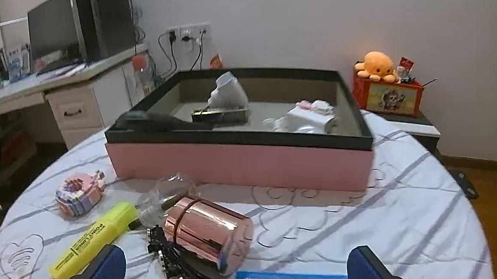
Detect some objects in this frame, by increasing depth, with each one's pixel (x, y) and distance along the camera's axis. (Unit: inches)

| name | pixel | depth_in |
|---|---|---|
| rose gold cylinder | [217, 234] | 6.5 |
| pink box | [248, 154] | 9.5 |
| orange octopus plush | [376, 66] | 37.9 |
| white wall cabinet | [79, 111] | 38.6 |
| red box | [380, 96] | 40.3 |
| white plastic bottle | [142, 69] | 42.8 |

